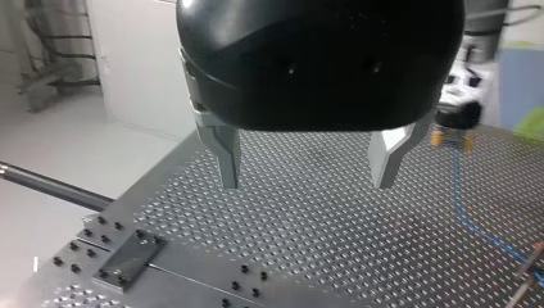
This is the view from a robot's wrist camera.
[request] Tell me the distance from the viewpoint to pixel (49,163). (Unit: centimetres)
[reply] 185
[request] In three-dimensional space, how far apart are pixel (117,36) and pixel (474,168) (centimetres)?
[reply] 171
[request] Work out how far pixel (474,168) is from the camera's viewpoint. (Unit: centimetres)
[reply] 83
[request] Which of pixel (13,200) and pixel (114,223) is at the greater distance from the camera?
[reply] pixel (13,200)
